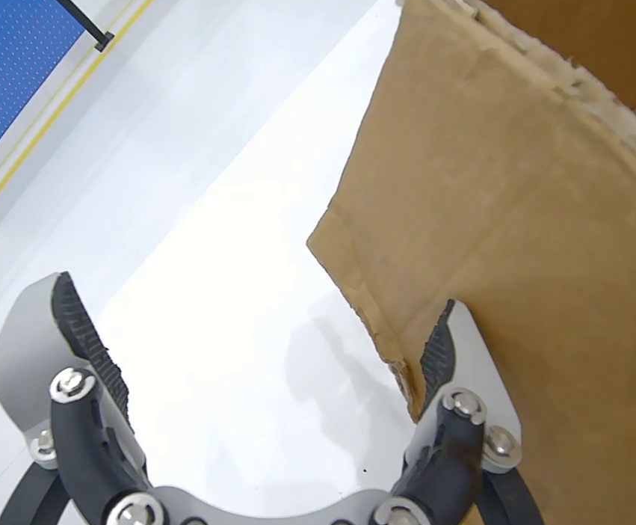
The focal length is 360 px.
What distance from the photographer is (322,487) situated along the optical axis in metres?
0.216

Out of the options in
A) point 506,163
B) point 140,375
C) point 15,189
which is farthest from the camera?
point 15,189

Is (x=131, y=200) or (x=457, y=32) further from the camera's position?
(x=131, y=200)

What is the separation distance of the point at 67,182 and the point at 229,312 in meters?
1.942

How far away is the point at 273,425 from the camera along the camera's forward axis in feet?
0.789

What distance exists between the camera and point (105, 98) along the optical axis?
73.58 inches

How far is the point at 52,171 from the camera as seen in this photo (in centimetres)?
180.2

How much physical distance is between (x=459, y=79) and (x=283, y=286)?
19.3 cm

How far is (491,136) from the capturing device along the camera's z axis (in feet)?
0.362

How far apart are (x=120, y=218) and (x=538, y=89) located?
1652mm

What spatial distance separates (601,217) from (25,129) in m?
2.879

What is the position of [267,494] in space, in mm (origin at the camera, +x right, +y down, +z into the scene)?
(-32, 154, 224)

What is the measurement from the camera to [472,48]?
0.349 ft

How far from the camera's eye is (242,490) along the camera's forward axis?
0.229 m

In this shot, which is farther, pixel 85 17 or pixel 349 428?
pixel 85 17

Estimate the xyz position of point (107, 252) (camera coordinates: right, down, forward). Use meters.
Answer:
(-0.890, -0.048, 1.417)

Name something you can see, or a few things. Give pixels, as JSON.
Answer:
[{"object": "box wall", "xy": [547, 274]}]

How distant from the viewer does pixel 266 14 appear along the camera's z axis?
159.2cm
